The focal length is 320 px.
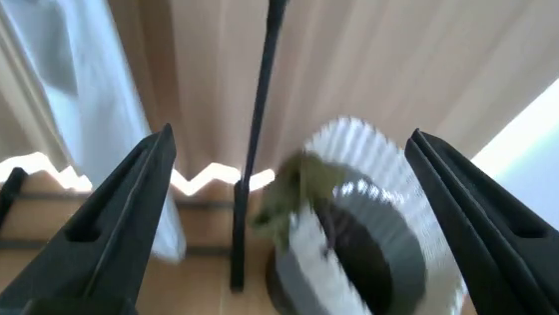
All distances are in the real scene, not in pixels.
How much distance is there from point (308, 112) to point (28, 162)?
892mm

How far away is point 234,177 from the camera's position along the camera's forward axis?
1145mm

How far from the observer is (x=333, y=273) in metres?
0.582

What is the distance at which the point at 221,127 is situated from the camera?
1.014 m

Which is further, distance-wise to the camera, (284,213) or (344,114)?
(344,114)

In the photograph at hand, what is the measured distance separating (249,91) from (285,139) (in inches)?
8.95

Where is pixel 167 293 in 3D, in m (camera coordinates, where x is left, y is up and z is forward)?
(0.311, -0.376, 0.885)

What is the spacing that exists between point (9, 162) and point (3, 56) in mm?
453

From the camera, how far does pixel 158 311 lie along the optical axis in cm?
85.5

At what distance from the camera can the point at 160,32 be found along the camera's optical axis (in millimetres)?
727

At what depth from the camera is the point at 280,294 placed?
84.3 centimetres

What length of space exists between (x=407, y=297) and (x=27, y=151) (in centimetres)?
112.3

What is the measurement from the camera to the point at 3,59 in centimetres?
68.0

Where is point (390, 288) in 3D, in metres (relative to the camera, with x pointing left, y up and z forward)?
(-0.275, -0.323, 0.807)

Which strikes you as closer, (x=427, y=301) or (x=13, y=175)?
(x=427, y=301)

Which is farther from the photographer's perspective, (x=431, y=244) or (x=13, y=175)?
(x=13, y=175)

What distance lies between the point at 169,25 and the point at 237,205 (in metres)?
0.577

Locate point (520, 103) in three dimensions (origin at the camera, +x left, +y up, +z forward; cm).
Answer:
(-68.2, 15.3, 92.5)

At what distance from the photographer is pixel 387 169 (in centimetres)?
83.5

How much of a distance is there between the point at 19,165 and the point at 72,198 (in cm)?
20.9

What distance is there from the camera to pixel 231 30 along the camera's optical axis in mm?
751
